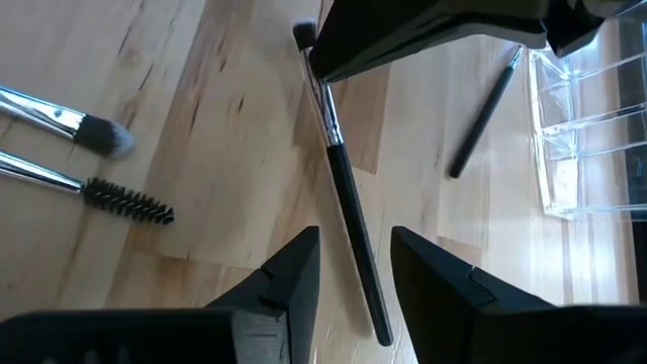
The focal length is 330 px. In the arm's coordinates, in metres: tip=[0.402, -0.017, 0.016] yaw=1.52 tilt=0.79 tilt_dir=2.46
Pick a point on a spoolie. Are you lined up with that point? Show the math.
Spoolie: at (127, 202)
Spot straight below the gripper: (323, 243)
Error right in the picture ≈ -0.068 m
Error up in the picture ≈ 0.009 m
Picture right, in the arm's axes = (cos(yaw), sin(yaw)) = (cos(1.52), sin(1.52)) = (0.051, 0.999)
Picture up, in the arm's axes = (-sin(yaw), cos(yaw)) = (-0.999, 0.051)
Move = error right × picture right + error up × picture up = -0.068 × (0.051, 0.999) + 0.009 × (-0.999, 0.051) = (-0.012, -0.067) m
New position = tip + move = (0.402, -0.017) + (-0.012, -0.067) = (0.390, -0.084) m
Length of the move = √((-0.012)² + (-0.067)²) = 0.068 m
Lined up (within 0.02 m)? 0.068 ≥ 0.02, so no
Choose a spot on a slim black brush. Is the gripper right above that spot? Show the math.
Slim black brush: at (345, 206)
Spot straight below the gripper: (323, 243)
Error right in the picture ≈ 0.006 m
Error up in the picture ≈ 0.014 m
Picture right, in the arm's axes = (cos(yaw), sin(yaw)) = (cos(1.52), sin(1.52)) = (0.051, 0.999)
Picture up, in the arm's axes = (-sin(yaw), cos(yaw)) = (-0.999, 0.051)
Move = error right × picture right + error up × picture up = 0.006 × (0.051, 0.999) + 0.014 × (-0.999, 0.051) = (-0.014, 0.007) m
New position = tip + move = (0.402, -0.017) + (-0.014, 0.007) = (0.388, -0.010) m
Length of the move = √((-0.014)² + 0.007²) = 0.016 m
Lined up (within 0.02 m)? 0.016 < 0.02, so yes
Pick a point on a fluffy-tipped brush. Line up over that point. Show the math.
Fluffy-tipped brush: at (96, 131)
Spot straight below the gripper: (323, 243)
Error right in the picture ≈ -0.077 m
Error up in the picture ≈ 0.027 m
Picture right, in the arm's axes = (cos(yaw), sin(yaw)) = (cos(1.52), sin(1.52)) = (0.051, 0.999)
Picture up, in the arm's axes = (-sin(yaw), cos(yaw)) = (-0.999, 0.051)
Move = error right × picture right + error up × picture up = -0.077 × (0.051, 0.999) + 0.027 × (-0.999, 0.051) = (-0.031, -0.076) m
New position = tip + move = (0.402, -0.017) + (-0.031, -0.076) = (0.371, -0.093) m
Length of the move = √((-0.031)² + (-0.076)²) = 0.082 m
Lined up before moving (within 0.02 m)? 0.082 ≥ 0.02, so no
